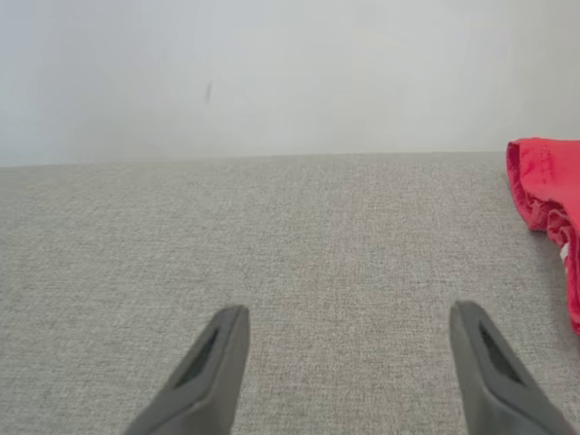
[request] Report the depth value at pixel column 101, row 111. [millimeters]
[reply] 537
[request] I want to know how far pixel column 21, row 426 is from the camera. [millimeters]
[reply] 170
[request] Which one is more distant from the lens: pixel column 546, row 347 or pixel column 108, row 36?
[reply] pixel column 108, row 36
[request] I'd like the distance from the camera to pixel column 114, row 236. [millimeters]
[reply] 271
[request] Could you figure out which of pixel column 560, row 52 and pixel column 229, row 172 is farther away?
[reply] pixel column 560, row 52
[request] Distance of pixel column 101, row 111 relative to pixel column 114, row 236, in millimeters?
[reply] 302
